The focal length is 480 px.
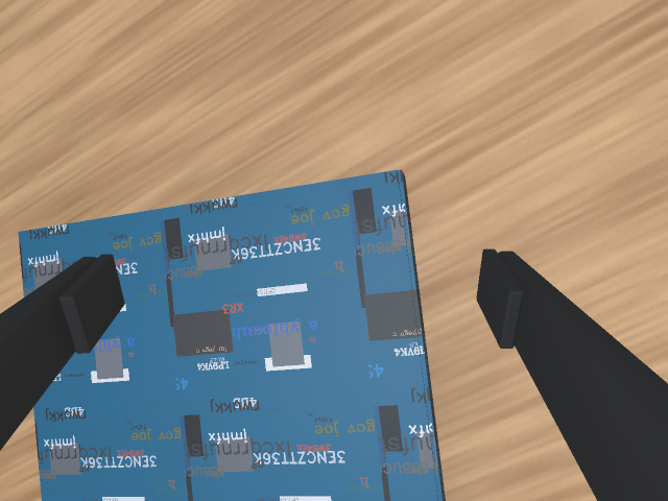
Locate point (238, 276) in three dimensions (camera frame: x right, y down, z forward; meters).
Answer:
(-0.026, 0.007, 0.128)

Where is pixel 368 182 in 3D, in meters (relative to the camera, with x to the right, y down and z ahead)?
(0.009, -0.017, 0.120)

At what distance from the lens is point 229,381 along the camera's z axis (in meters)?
0.13

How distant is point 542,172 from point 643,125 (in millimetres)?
25

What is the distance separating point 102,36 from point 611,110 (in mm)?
149

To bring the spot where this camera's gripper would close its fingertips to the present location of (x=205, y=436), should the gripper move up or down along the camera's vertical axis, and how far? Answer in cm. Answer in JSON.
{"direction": "down", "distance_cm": 4.5}

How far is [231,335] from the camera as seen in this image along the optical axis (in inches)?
5.06

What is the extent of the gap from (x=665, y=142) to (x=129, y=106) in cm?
14.8

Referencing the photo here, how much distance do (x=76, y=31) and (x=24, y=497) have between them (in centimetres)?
15.2

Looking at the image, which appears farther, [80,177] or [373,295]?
[80,177]

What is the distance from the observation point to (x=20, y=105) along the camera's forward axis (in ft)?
0.52

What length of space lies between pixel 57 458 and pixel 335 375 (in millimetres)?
89

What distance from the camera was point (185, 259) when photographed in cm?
13.2

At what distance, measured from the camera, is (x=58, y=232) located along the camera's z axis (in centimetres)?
14.2

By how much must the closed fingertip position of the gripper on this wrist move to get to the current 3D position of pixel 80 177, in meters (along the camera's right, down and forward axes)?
(-0.074, -0.028, 0.059)

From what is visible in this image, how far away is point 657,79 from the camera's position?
0.12 meters

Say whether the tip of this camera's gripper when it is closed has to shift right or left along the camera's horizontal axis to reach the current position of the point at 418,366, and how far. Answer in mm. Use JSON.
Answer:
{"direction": "right", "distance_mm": 27}

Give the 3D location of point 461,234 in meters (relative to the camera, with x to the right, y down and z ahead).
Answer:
(0.033, -0.004, 0.125)

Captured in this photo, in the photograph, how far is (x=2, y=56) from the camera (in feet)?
0.53

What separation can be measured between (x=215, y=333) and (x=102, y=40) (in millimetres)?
101

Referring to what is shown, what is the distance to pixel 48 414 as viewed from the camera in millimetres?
142

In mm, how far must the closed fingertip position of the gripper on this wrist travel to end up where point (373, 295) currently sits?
30

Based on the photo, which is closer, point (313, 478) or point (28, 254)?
point (313, 478)

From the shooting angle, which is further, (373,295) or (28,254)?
(28,254)

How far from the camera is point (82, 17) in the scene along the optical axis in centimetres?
15.4
